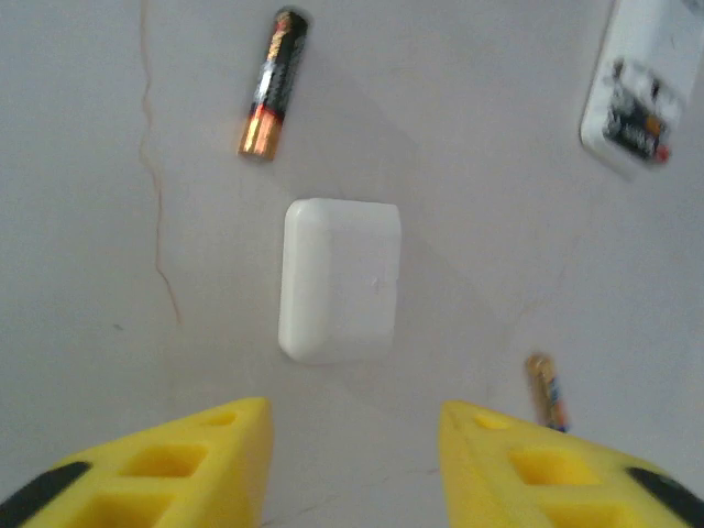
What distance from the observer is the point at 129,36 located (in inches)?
4.38

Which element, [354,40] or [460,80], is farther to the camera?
[460,80]

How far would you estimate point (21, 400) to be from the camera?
11.0 centimetres

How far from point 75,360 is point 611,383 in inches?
9.79

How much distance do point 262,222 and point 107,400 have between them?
67mm

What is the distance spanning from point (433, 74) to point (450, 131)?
0.02m

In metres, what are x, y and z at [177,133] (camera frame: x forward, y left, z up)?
(0.119, 0.048, 0.036)

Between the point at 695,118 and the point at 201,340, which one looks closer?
the point at 201,340

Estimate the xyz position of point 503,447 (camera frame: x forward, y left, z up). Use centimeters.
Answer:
(7.0, -2.5, -3.0)

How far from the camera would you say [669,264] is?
24.5cm

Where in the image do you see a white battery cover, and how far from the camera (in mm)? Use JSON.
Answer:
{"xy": [339, 279], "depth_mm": 148}

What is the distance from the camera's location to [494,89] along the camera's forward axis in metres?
0.17

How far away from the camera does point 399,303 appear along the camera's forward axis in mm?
162

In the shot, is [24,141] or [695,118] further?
[695,118]

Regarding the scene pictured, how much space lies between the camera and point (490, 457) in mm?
66

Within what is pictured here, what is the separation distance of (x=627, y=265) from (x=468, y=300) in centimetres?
11.1

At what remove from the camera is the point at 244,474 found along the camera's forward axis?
73 millimetres

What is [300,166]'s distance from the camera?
5.39 inches
